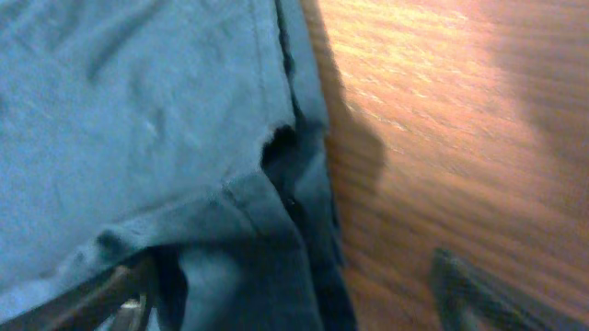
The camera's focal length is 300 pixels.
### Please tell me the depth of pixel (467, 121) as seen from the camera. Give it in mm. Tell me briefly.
From the viewpoint of this photo, pixel (467, 121) is 102 millimeters away.

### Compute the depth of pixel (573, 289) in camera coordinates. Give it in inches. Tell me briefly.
Pixel (573, 289) sits 3.3 inches from the camera.

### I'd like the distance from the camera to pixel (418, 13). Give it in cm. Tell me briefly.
Relative to the camera, pixel (418, 13) sits at a depth of 11.7 centimeters.

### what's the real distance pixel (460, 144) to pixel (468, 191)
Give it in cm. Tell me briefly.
Measured point to point, pixel (460, 144) and pixel (468, 191) are 1.6 centimeters apart.

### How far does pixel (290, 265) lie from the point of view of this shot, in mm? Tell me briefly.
Pixel (290, 265) appears at a camera distance of 103 millimeters.

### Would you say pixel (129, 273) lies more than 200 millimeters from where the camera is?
no

